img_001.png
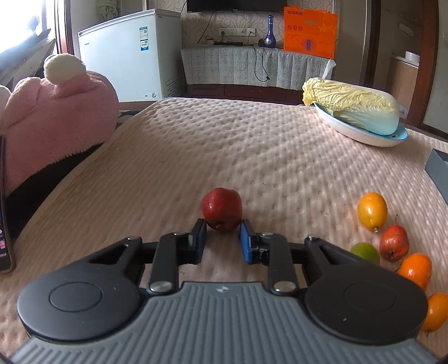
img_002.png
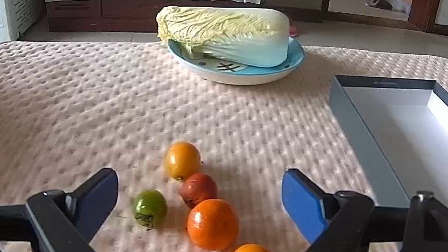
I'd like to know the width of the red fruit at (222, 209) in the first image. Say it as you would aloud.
Three centimetres.
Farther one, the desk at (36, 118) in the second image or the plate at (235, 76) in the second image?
The plate.
